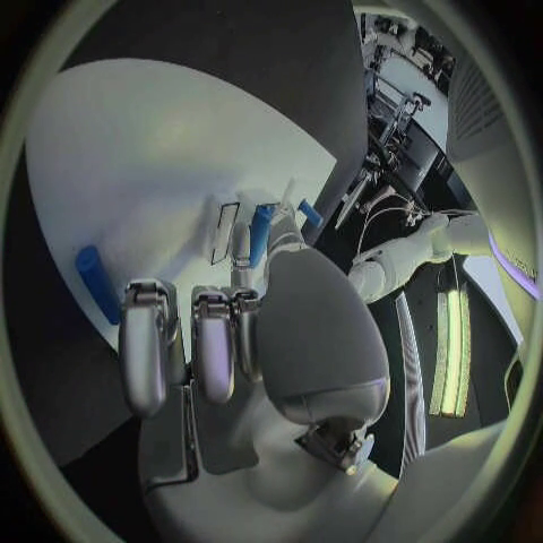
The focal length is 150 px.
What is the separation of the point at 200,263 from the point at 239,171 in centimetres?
8.0

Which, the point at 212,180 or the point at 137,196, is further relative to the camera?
the point at 212,180

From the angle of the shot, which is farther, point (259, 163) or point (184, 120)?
point (259, 163)

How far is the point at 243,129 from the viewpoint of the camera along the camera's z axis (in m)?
0.090

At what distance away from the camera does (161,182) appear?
7.1 cm

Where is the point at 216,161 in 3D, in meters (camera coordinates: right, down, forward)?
(-0.035, -0.061, 0.092)

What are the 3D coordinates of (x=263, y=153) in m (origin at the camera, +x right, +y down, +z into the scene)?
(-0.004, -0.083, 0.118)

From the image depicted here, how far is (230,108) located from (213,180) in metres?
0.043

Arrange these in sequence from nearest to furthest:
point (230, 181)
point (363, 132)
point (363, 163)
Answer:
point (230, 181), point (363, 132), point (363, 163)

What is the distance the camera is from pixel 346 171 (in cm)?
38.8

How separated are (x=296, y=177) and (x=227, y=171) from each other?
11.5 centimetres

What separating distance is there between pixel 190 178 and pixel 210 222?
0.040 metres

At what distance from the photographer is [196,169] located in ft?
0.275

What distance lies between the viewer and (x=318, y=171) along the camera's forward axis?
0.229m

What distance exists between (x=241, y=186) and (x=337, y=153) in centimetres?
24.1

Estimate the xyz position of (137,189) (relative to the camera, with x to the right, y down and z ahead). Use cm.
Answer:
(-7.1, -3.6, 6.1)

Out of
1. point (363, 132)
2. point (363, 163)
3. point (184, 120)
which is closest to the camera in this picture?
point (184, 120)

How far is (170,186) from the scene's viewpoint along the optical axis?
0.077 m

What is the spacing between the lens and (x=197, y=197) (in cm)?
9.8

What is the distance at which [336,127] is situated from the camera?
7.18 inches

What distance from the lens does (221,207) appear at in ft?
0.352

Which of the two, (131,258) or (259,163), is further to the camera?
(259,163)

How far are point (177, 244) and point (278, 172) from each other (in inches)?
4.64
